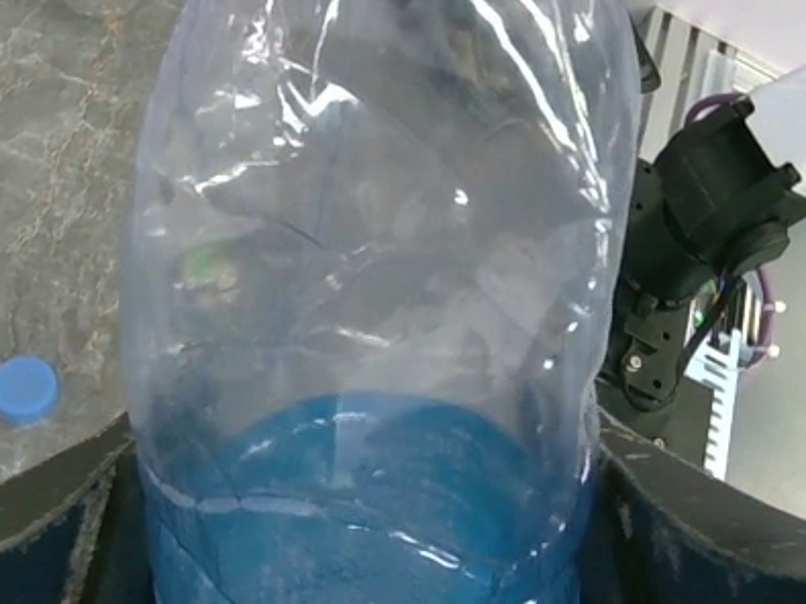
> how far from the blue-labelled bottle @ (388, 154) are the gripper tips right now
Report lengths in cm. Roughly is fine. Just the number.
7
